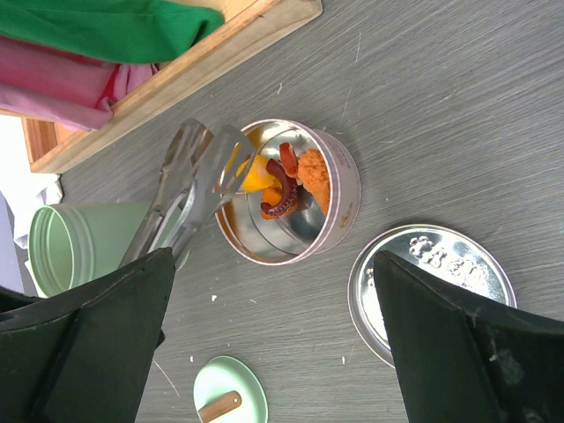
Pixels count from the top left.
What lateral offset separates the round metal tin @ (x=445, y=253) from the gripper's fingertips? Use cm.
14.7 centimeters to the right
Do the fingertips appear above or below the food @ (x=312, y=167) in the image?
below
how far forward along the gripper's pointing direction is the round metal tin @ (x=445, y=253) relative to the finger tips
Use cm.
8.3 centimeters
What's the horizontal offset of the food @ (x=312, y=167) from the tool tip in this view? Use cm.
3.3 centimeters to the right
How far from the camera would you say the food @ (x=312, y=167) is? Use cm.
30.1 centimeters
